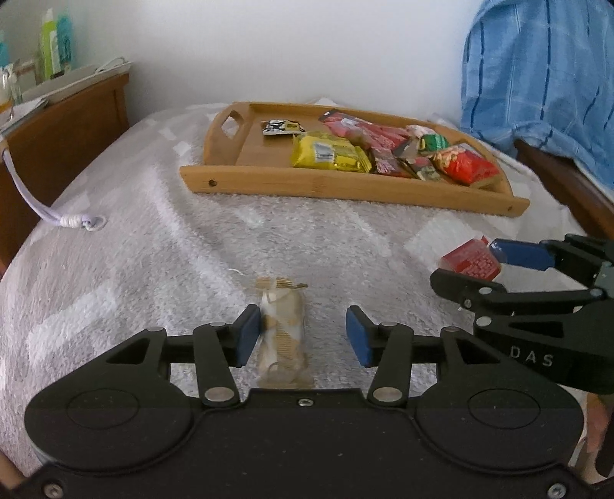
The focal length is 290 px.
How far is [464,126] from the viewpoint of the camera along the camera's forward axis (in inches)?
24.15

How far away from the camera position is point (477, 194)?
0.257m

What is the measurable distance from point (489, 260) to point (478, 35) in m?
0.649

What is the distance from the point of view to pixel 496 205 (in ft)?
0.873

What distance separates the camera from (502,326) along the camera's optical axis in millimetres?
92

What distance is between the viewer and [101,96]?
1.289 feet

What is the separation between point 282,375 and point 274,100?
64.1 cm

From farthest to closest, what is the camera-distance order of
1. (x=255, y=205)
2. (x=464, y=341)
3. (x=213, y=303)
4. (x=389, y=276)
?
(x=255, y=205) → (x=389, y=276) → (x=213, y=303) → (x=464, y=341)

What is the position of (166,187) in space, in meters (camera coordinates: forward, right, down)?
(0.256, -0.136, -0.054)

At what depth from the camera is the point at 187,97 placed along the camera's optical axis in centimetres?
58.6

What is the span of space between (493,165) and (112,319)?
433mm

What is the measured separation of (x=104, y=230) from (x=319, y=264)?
0.654 ft

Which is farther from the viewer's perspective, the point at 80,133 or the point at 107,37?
the point at 107,37

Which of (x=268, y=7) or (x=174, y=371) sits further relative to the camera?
(x=268, y=7)

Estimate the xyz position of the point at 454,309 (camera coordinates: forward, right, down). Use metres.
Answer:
(0.186, 0.109, 0.049)

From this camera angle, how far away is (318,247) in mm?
217

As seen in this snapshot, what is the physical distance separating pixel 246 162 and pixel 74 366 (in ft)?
0.817

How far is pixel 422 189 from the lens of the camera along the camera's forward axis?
25.4cm

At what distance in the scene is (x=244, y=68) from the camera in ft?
1.842

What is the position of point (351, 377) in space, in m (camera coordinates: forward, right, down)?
(0.150, 0.027, 0.078)

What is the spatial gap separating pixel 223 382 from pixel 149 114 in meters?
0.737

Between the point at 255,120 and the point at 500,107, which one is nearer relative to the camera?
the point at 255,120

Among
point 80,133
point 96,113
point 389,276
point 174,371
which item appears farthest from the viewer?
point 96,113
